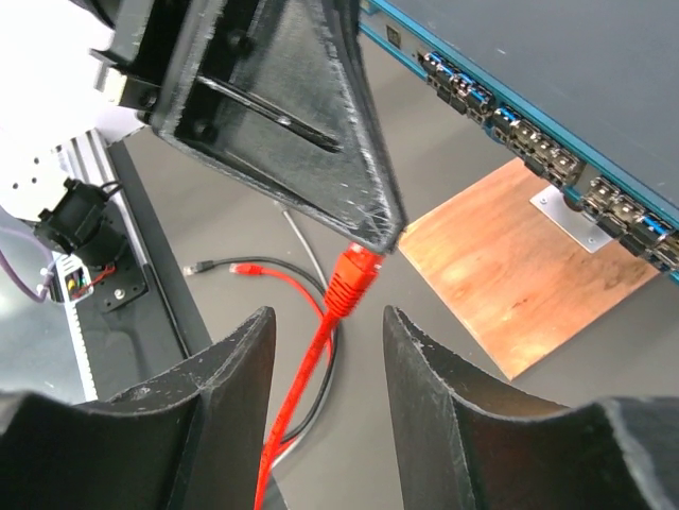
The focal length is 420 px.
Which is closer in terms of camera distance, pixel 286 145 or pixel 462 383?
pixel 462 383

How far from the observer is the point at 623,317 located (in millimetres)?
457

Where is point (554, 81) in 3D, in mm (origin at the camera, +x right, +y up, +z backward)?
(123, 102, -236)

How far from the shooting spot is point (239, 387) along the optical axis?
0.280 ft

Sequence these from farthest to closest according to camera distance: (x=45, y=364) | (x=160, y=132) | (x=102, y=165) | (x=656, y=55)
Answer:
(x=102, y=165) > (x=45, y=364) > (x=656, y=55) > (x=160, y=132)

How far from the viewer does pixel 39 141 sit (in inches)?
29.84

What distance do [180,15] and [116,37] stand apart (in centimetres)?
2.0

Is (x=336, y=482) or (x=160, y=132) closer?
(x=160, y=132)

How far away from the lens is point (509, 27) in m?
0.260

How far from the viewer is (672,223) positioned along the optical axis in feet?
0.635

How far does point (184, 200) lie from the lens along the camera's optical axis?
0.657 metres

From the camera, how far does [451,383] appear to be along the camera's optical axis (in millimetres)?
82

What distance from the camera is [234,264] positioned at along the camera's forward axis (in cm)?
57.6

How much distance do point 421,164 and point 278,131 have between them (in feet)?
1.648

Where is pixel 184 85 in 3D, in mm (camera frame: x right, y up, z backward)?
(-47, 53, -126)

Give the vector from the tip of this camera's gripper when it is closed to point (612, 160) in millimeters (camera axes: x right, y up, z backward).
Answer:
(142, 70, -60)

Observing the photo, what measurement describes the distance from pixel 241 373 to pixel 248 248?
0.515 meters

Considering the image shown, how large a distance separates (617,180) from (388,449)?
34.4 cm

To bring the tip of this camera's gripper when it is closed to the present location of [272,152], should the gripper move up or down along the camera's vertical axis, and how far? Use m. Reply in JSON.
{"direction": "up", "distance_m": 0.055}

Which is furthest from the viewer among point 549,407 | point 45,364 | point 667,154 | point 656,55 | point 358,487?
point 45,364

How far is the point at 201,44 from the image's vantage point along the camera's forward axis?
0.400 ft

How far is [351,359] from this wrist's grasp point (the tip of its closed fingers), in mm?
353

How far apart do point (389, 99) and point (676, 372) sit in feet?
1.742

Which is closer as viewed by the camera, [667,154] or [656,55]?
[667,154]

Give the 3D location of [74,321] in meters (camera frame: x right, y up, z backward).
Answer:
(-0.370, -0.088, -0.576)

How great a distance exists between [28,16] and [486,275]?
767 mm

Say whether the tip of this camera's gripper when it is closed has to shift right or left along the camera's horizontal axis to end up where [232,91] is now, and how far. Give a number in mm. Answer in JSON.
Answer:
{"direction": "left", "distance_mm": 30}
